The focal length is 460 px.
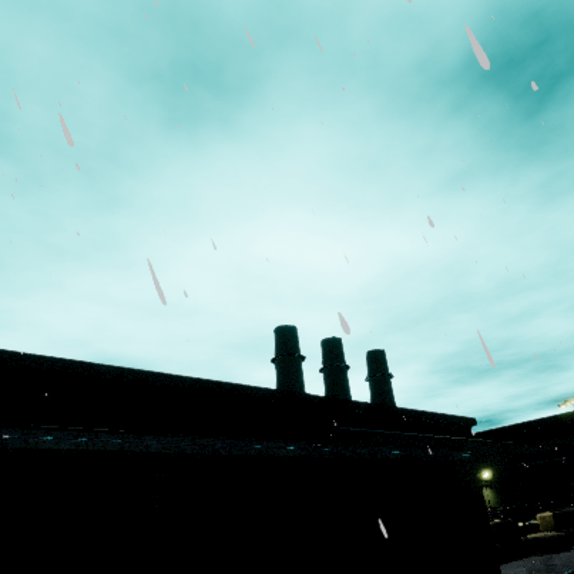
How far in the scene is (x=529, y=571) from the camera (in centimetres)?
1623

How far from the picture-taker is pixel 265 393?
90.0 ft

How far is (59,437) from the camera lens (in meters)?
4.88

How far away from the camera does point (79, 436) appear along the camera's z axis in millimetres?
5002

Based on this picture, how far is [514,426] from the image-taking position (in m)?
49.0

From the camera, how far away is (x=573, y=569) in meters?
15.6

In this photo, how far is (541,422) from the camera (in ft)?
154

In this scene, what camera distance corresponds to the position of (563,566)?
54.8 ft
